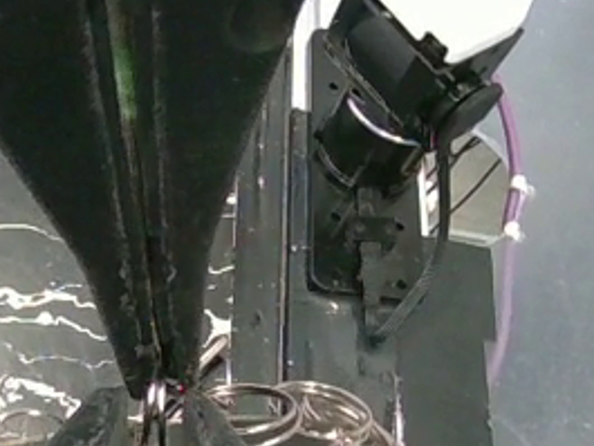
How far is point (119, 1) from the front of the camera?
91mm

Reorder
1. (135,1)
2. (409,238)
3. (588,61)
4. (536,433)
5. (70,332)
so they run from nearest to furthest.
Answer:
(135,1)
(70,332)
(536,433)
(409,238)
(588,61)

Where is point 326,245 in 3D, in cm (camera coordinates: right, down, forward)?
(1.6, 1.4, 53.1)

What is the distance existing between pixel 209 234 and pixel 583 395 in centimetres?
46.1

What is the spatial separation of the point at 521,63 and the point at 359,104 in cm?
20.8

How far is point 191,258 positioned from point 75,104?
0.034 metres

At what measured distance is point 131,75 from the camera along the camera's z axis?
0.325 ft

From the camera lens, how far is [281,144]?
570 mm

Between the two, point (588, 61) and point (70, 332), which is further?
point (588, 61)

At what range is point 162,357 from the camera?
13.9cm

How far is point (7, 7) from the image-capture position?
81mm

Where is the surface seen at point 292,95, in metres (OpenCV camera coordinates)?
(-0.004, -0.083, 0.593)

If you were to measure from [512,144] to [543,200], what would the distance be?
0.042m

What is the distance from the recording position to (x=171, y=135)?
0.103 m

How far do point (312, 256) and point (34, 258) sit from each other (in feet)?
0.531

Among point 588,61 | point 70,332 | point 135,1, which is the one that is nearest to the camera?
point 135,1

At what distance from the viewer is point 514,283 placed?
1.847 feet

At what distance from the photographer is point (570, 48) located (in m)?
0.690

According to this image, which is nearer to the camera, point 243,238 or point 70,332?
point 70,332

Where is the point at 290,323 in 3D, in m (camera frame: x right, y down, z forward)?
(-0.004, 0.058, 0.506)

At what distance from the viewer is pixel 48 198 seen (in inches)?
4.19

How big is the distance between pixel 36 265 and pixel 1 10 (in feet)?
1.345
